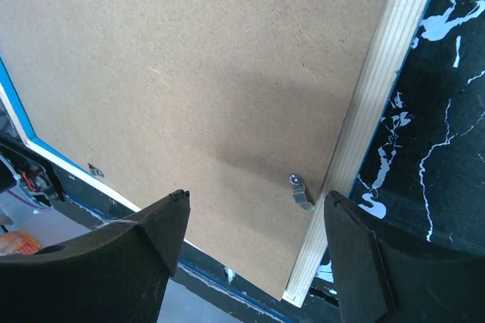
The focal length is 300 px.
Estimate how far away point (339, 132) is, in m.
0.131
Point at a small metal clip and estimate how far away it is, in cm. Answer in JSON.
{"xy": [300, 194], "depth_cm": 15.5}
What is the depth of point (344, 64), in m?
0.114
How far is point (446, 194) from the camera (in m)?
0.142
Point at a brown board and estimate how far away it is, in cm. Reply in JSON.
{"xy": [185, 89], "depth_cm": 16.0}
